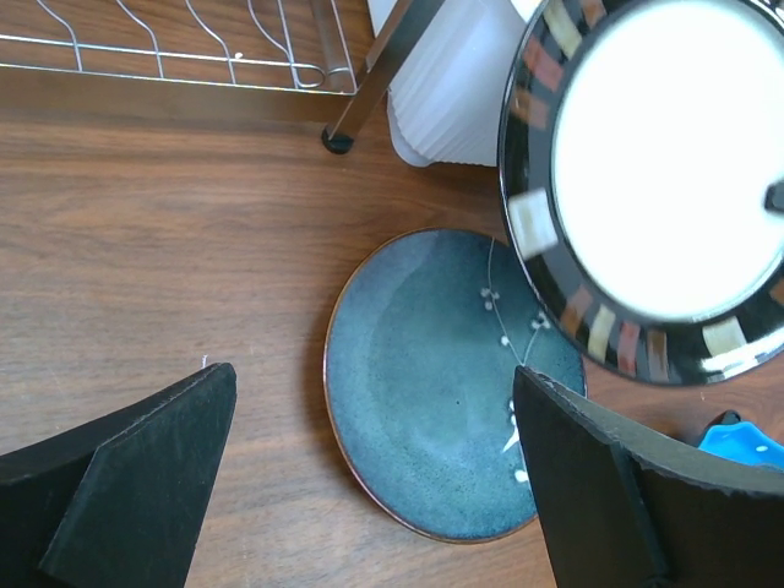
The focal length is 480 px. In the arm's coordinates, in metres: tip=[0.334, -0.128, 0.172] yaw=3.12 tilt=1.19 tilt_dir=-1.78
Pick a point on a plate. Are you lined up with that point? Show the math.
Plate: at (436, 321)
Spot straight below the gripper: (272, 411)
Gap right in the image ≈ 0.107 m
Gap up in the image ≈ 0.064 m
Image right, in the arm's axes = (cos(yaw), sin(yaw)) = (cos(3.12), sin(3.12)) = (-1.000, 0.022)
Image up, in the arm's axes = (-sin(yaw), cos(yaw)) = (-0.022, -1.000)
Move = gap right × image right + gap up × image up = 0.107 × (-1.000, 0.022) + 0.064 × (-0.022, -1.000) = (-0.108, -0.062) m
New position = tip + move = (0.334, -0.128) + (-0.108, -0.062) = (0.226, -0.190) m
Distance to move = √((-0.108)² + (-0.062)²) = 0.125 m
Lined up (within 0.02 m)? 0.125 ≥ 0.02, so no
